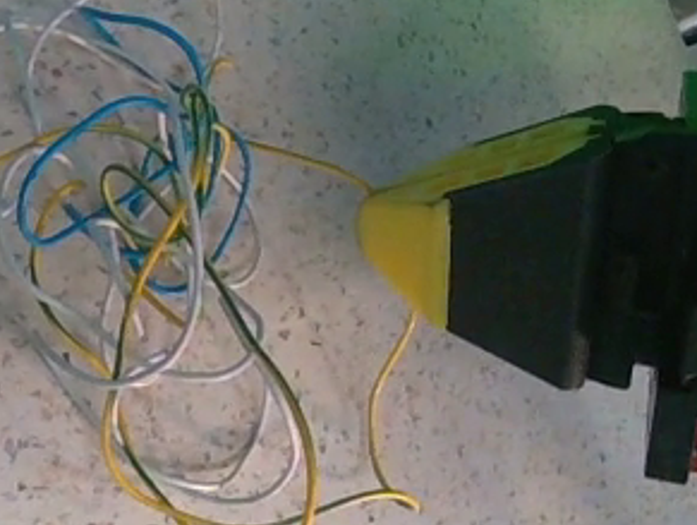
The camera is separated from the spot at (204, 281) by 0.253 m.
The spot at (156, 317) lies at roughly 0.239 m from the camera.
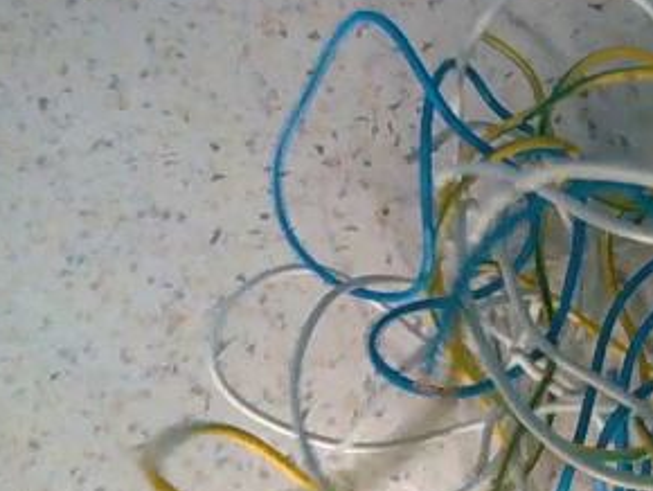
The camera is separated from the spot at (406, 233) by 0.191 m.
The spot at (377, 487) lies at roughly 0.192 m from the camera.
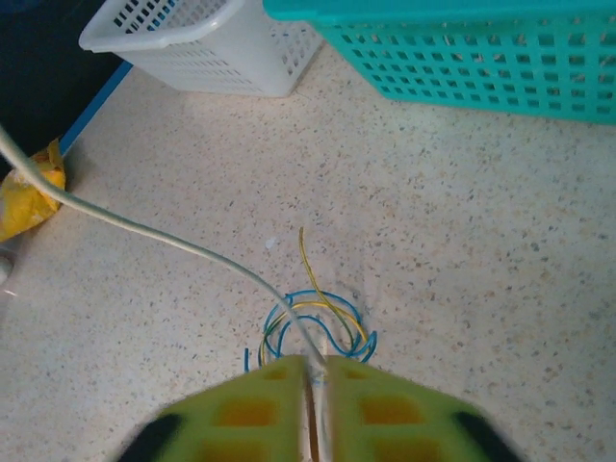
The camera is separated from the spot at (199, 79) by 0.369 m.
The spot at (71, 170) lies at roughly 0.508 m from the camera.
